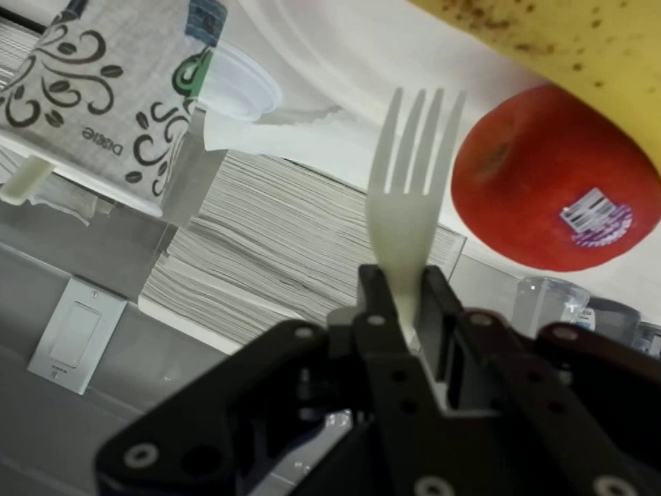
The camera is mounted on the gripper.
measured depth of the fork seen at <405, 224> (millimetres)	164
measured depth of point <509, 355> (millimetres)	106
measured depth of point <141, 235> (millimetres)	573
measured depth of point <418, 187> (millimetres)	164
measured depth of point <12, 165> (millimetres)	407
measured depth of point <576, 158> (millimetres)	177
